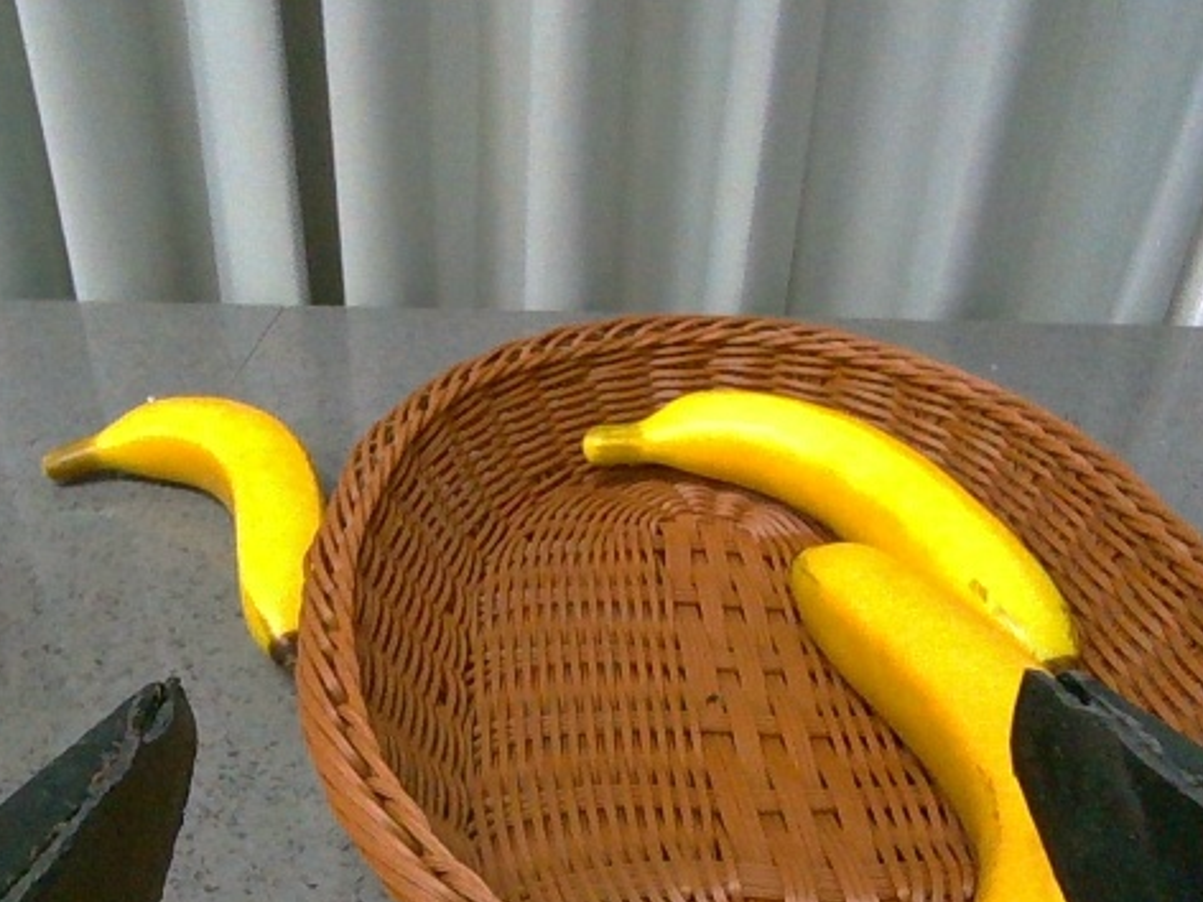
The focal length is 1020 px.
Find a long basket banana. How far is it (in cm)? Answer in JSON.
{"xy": [809, 454], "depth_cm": 38.1}
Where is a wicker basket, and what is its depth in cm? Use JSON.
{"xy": [587, 747], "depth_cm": 29.7}
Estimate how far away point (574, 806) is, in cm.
27.7
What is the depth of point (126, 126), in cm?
62.2
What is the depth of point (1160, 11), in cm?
55.2
